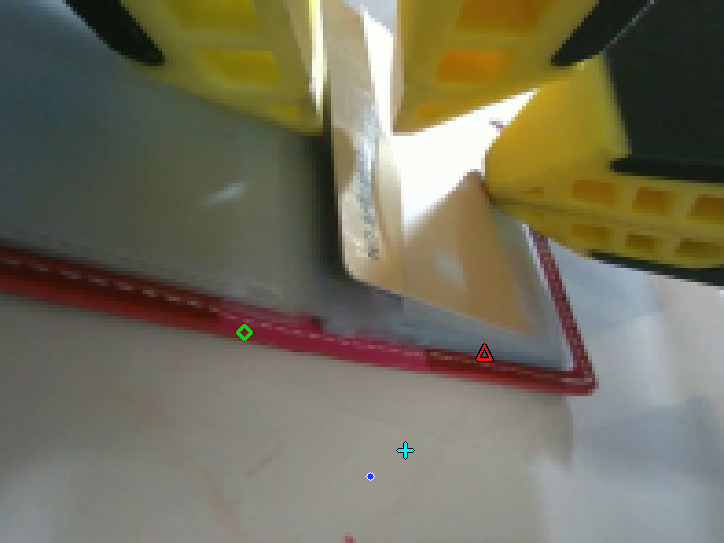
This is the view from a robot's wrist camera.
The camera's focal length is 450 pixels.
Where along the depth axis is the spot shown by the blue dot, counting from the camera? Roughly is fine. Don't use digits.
Seven centimetres.
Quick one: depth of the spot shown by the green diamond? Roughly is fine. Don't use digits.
Seven centimetres.
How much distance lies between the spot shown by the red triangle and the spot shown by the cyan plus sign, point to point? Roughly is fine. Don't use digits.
Three centimetres.
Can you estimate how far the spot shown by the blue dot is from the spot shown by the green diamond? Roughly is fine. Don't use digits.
Three centimetres.
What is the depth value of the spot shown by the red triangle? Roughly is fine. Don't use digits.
Nine centimetres.
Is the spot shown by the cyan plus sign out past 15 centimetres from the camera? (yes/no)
No.
